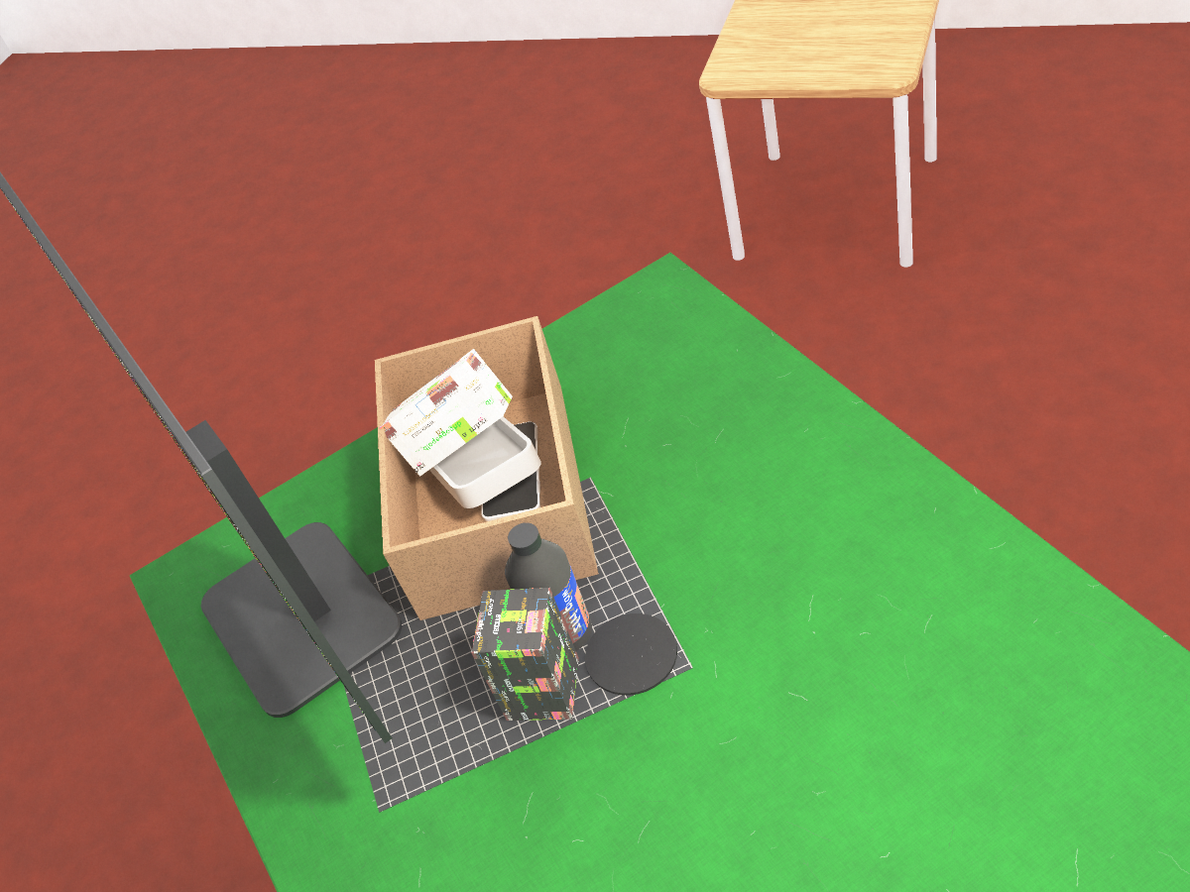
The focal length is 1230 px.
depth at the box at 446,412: 4.5 ft
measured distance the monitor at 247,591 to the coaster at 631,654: 1.5 ft
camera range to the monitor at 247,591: 4.6 ft
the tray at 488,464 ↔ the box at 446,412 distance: 0.3 ft
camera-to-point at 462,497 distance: 4.4 ft
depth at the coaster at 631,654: 4.1 ft
